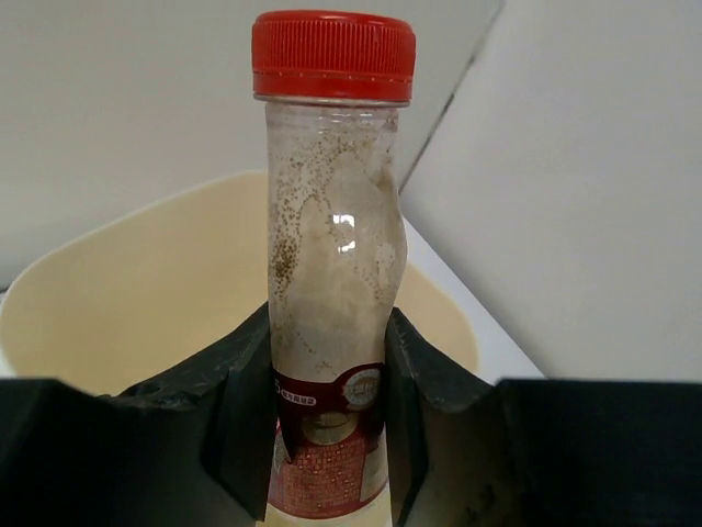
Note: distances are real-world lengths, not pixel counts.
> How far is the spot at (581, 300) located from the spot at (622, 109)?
9.5 in.
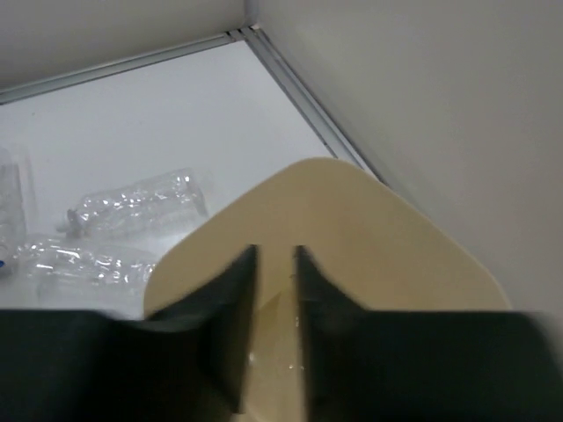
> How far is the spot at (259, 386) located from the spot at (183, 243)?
10.3 in.
